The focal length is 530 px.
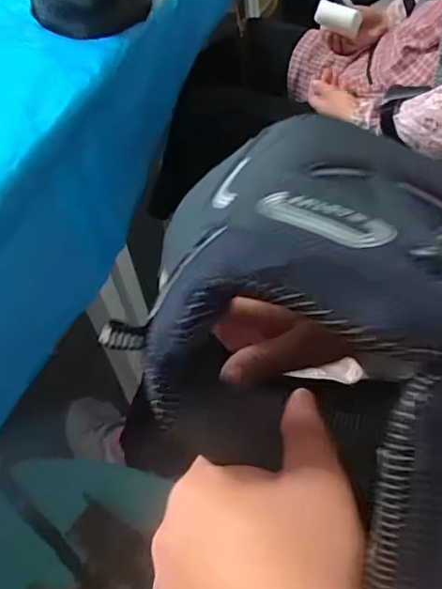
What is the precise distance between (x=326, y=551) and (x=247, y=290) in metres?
0.09

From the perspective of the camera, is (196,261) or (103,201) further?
(103,201)

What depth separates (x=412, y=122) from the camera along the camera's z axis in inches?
27.61

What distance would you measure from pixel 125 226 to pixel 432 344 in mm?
738

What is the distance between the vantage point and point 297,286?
0.17 metres

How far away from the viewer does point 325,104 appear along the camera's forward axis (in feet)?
2.67

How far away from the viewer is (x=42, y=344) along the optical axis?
0.71 metres

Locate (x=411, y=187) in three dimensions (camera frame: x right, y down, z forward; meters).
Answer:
(0.087, -0.049, 0.235)

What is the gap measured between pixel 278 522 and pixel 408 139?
2.123 feet

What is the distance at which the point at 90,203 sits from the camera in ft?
2.32

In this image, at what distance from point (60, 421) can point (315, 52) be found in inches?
35.08

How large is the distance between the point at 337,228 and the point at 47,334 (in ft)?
1.94

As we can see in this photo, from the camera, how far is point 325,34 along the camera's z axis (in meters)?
0.98

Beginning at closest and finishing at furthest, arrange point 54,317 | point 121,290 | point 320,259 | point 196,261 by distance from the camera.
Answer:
1. point 320,259
2. point 196,261
3. point 54,317
4. point 121,290

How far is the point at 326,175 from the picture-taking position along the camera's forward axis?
20.9cm

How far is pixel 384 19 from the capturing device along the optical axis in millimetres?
1000

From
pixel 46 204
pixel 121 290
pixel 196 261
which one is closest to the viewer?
pixel 196 261

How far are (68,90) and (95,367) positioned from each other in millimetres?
640

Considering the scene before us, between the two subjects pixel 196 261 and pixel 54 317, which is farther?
pixel 54 317

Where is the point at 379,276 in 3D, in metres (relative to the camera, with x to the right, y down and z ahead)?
(0.051, -0.006, 0.168)

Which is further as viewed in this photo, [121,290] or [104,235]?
[121,290]

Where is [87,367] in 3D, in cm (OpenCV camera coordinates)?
(-27.3, 14.8, 113.6)

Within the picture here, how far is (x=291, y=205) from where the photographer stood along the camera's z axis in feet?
0.62
